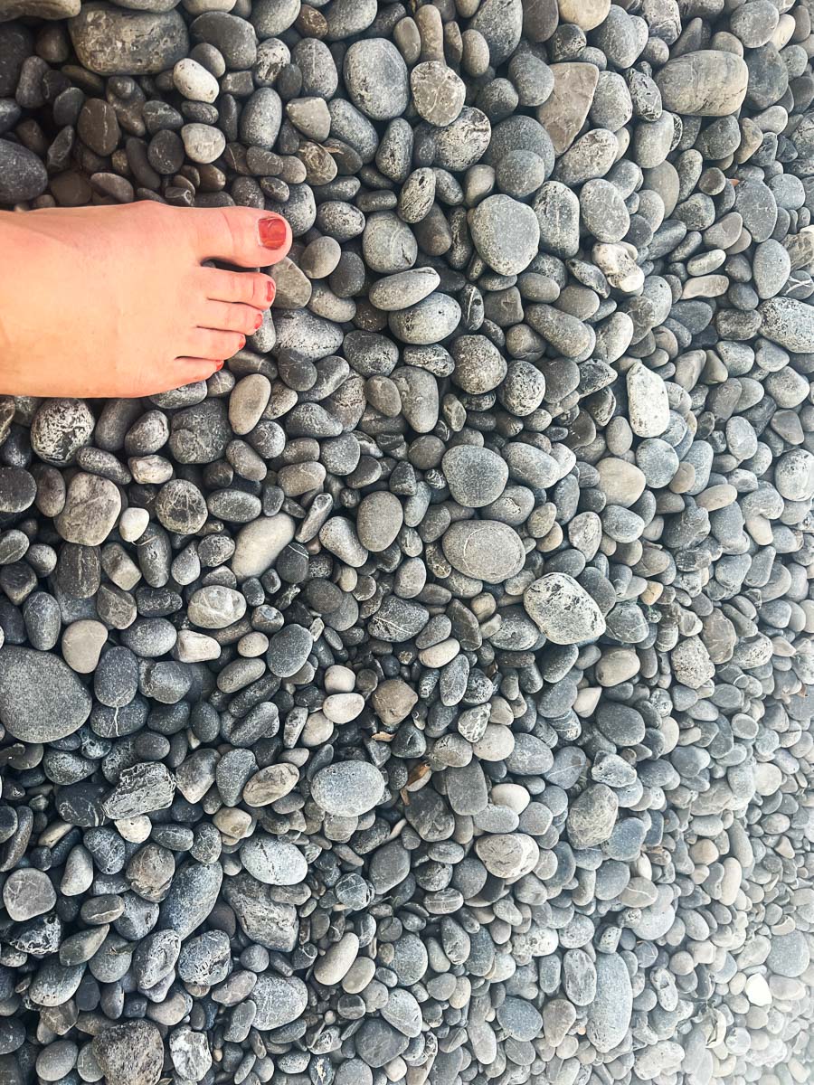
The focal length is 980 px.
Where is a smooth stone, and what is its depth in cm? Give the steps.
Pixel: (704, 83)
Edge pixels: (657, 86), (748, 80)
Size in pixels = √((748 − 657)² + (86 − 80)²) = 91 px
Physical size ≈ 5.2 cm
Distance = focal length × physical size / size in pixels = 980 × 5.2 / 91 = 56.0 cm
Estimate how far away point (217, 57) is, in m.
0.47
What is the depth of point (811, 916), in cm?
66.7
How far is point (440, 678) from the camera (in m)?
0.54
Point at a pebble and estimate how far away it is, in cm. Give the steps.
Pixel: (563, 609)
Edge pixels: (530, 585), (598, 636)
Size in pixels = √((598 − 530)² + (636 − 585)²) = 85 px
Physical size ≈ 4.8 cm
Distance = focal length × physical size / size in pixels = 980 × 4.8 / 85 = 55.3 cm
